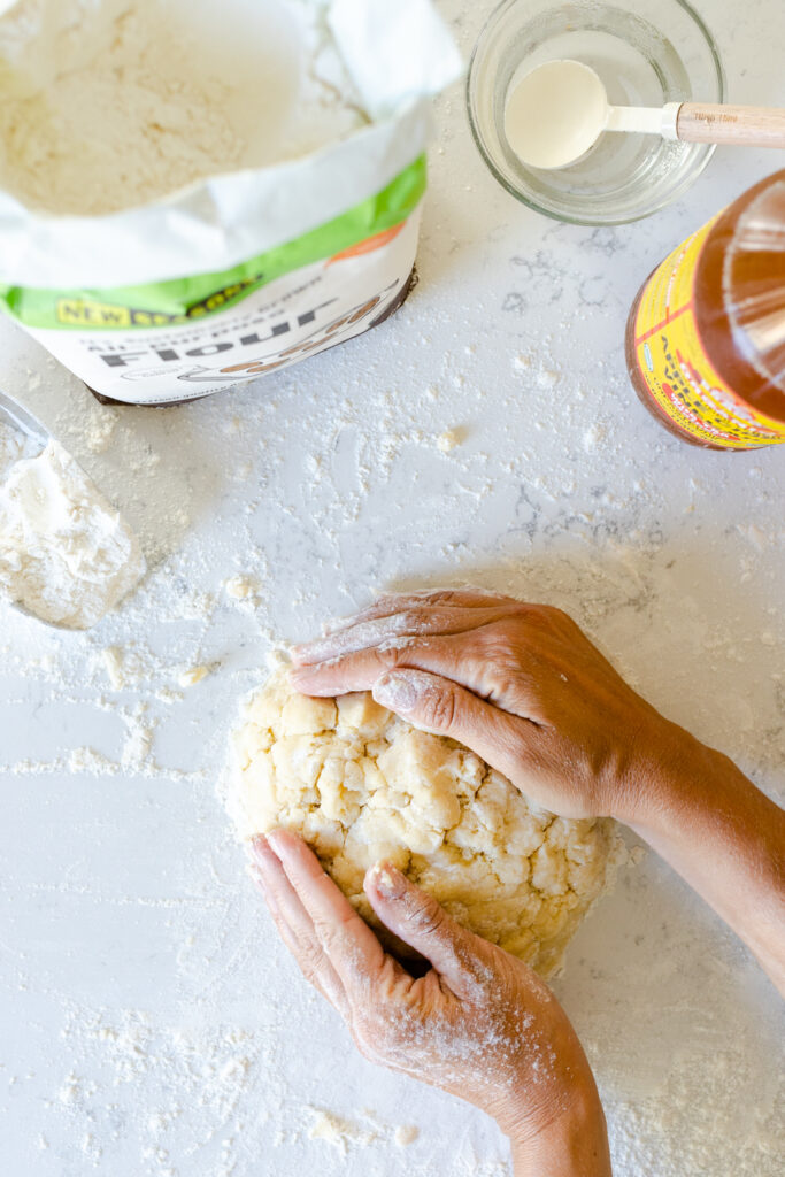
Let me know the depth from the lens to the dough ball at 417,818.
48.0 centimetres
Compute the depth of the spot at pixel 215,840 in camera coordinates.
56.7 centimetres
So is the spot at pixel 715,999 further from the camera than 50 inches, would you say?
no
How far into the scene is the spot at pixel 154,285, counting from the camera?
38.7 centimetres
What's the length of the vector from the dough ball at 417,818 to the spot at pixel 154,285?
26.1 centimetres
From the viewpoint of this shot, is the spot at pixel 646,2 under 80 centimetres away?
yes
